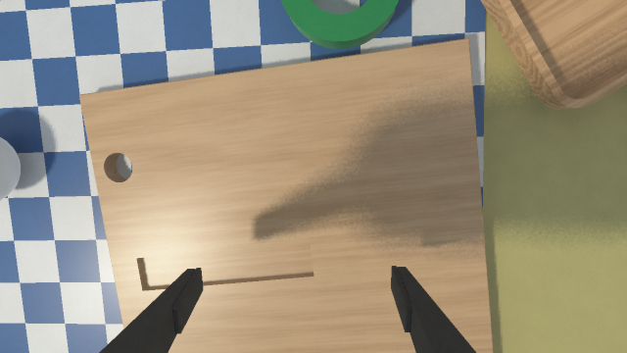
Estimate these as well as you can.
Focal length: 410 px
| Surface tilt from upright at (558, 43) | 90 deg |
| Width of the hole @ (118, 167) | 1.5 cm |
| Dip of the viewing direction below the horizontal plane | 81 deg |
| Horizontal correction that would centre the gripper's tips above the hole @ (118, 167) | 10.3 cm |
